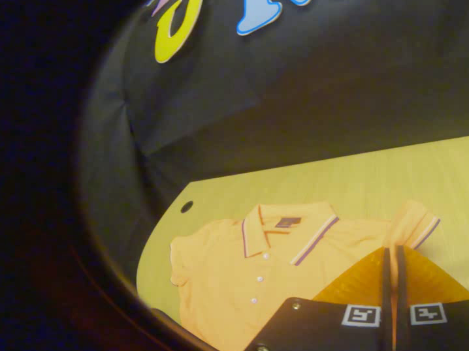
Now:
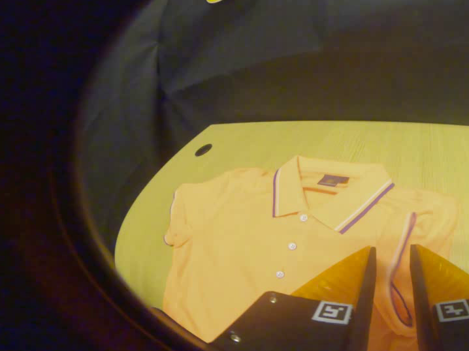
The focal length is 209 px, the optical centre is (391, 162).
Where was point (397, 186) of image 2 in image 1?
[340, 219]
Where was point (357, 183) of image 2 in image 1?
[306, 222]
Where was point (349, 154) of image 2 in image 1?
[301, 195]
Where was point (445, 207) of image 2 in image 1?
[385, 231]
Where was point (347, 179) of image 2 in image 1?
[299, 219]
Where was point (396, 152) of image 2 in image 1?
[342, 185]
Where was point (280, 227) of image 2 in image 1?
[250, 265]
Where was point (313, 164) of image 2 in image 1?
[271, 210]
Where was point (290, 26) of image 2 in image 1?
[230, 84]
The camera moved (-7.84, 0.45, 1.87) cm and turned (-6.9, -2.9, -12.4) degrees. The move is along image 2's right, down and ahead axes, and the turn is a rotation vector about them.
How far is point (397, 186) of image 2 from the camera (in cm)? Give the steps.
Match in image 1: (340, 219)
Lens distortion: too large to triangulate
Estimated depth ≈ 27.8 cm
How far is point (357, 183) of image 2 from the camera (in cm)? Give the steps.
Match in image 1: (306, 222)
Lens distortion: too large to triangulate
Estimated depth ≈ 27.9 cm
